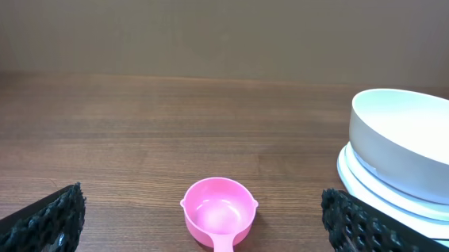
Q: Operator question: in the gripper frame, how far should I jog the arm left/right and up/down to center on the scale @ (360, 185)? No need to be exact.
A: 18 centimeters to the right, then 14 centimeters down
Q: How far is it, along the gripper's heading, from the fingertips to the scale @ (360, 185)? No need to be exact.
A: 16 centimeters
